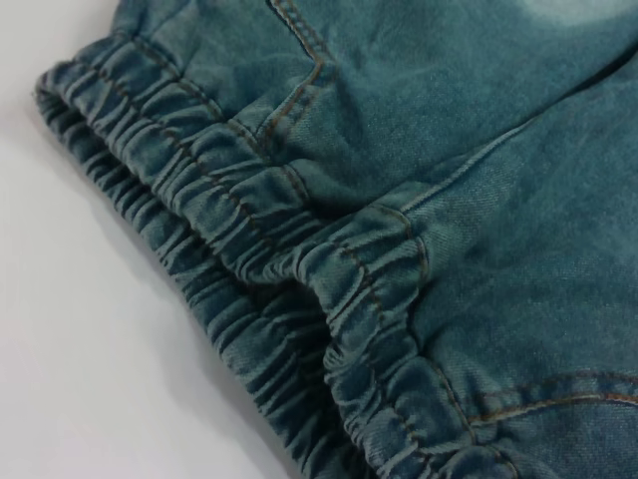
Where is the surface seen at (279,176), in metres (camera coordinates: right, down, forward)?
(-0.012, -0.024, 0.217)

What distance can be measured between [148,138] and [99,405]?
93 mm

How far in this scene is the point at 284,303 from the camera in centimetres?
20.4

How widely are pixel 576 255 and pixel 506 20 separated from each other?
0.142m

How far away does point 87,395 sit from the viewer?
18.7cm

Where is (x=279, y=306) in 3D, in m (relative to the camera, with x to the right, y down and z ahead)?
(-0.011, 0.021, 0.204)

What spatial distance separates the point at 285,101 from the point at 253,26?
49 millimetres

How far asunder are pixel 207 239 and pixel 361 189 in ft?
0.195

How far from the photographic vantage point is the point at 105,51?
22.9cm

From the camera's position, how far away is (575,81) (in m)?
0.283

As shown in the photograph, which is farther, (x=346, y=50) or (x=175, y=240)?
(x=346, y=50)

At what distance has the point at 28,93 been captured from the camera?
23.3 cm

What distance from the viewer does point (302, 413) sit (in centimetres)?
19.3

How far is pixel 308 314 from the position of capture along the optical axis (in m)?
0.203

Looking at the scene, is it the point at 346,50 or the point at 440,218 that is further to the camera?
the point at 346,50

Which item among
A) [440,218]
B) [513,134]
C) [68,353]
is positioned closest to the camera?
[68,353]

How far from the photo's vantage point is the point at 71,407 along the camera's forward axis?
0.603ft

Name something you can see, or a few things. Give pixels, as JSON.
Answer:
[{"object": "gathered elastic band", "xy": [250, 250]}]
